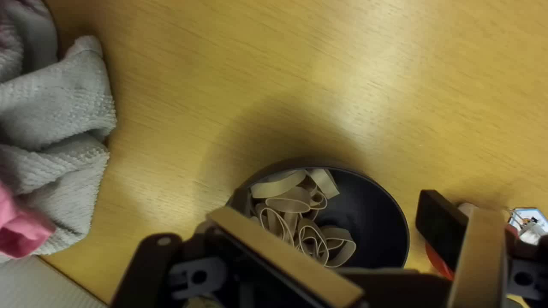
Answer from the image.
Query: the depth at the nubby white towel at pixel <64, 111>? Answer in cm.
Result: 24.2cm
Query: the depth at point <120, 34>? Answer in cm.
Result: 25.5cm
Query: the depth at point <81, 288>? Answer in cm.
Result: 36.8cm
Query: the depth at point <227, 162>? Answer in cm.
Result: 30.6cm
Query: the depth at point <260, 168>? Answer in cm.
Result: 30.9cm
Query: the depth at point <149, 31>? Answer in cm.
Result: 25.5cm
Query: Camera-to-point <82, 181> range? Answer in cm.
Result: 29.6cm
